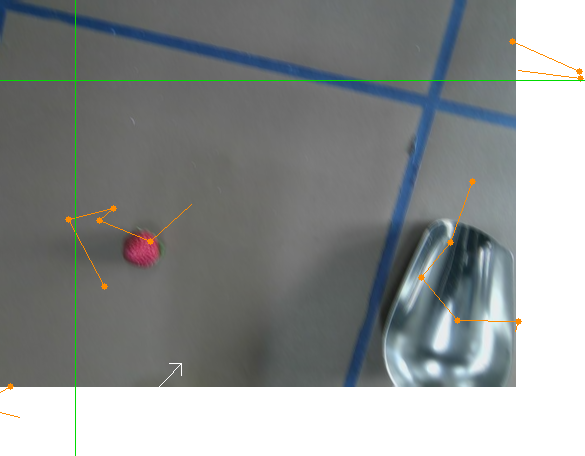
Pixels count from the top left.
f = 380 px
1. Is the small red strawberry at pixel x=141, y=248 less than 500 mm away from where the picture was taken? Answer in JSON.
{"answer": true}
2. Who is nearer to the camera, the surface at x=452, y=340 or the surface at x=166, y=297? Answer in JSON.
{"answer": "surface at x=452, y=340"}
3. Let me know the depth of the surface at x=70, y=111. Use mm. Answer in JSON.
{"answer_mm": 351}
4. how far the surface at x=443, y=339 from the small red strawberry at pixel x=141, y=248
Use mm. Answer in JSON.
{"answer_mm": 263}
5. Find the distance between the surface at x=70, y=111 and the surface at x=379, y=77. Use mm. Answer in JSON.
{"answer_mm": 280}
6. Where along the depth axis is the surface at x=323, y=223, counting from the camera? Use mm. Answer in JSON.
{"answer_mm": 336}
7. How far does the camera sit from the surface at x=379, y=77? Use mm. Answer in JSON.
{"answer_mm": 323}
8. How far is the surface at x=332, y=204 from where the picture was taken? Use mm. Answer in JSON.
{"answer_mm": 334}
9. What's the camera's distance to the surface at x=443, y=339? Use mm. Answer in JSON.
{"answer_mm": 310}
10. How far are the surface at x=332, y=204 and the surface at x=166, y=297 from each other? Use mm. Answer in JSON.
{"answer_mm": 176}
